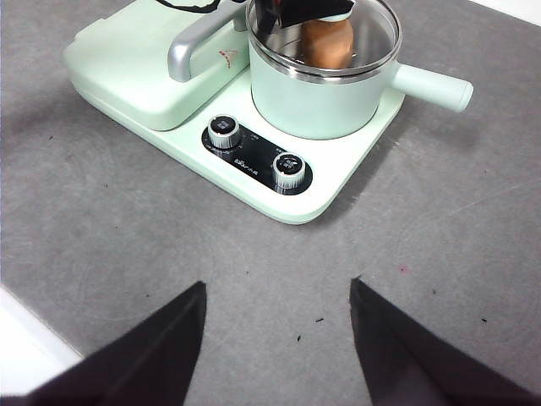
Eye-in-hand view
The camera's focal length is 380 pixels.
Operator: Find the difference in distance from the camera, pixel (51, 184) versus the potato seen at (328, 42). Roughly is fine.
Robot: approximately 0.06 metres
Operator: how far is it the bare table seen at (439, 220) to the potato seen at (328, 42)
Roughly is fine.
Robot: approximately 0.23 metres
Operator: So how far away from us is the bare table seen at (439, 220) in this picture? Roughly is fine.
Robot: approximately 0.44 metres
